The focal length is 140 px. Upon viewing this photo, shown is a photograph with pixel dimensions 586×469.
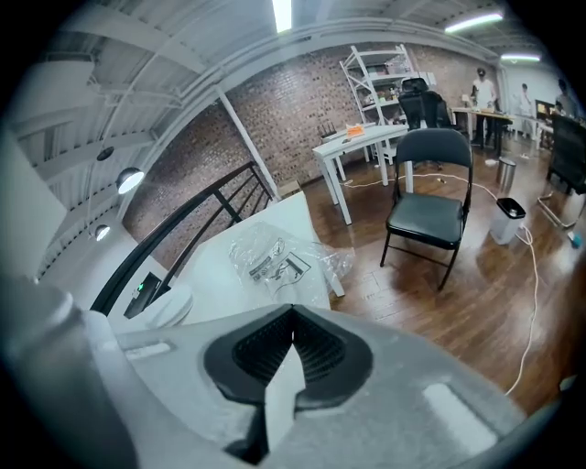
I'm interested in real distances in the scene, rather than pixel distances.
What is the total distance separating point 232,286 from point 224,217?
10.552 ft

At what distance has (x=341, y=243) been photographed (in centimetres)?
124.5

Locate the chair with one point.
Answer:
(430,206)

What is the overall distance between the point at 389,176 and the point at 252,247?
2148 mm

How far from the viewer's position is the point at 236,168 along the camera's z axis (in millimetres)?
2464

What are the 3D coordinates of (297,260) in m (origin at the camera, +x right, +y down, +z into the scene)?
(0.005, 0.047, 0.253)

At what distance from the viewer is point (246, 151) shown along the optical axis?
230.2 cm

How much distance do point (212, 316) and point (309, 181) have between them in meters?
2.77

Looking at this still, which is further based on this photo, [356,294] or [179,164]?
[179,164]

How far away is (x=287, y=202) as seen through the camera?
468 mm

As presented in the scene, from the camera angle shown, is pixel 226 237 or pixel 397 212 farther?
pixel 397 212

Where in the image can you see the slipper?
(169, 305)

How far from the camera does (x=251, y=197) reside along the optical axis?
9.215 feet

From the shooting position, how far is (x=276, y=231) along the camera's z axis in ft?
1.16

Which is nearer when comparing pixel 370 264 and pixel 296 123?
pixel 370 264

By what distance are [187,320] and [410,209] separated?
106.0 centimetres

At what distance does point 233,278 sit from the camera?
0.30 meters

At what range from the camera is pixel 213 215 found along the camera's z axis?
110.9 cm

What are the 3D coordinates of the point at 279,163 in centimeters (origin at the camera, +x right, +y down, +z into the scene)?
(-28.4, -136.7, 245.6)

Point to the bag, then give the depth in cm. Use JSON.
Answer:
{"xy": [276, 261], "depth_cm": 27.7}
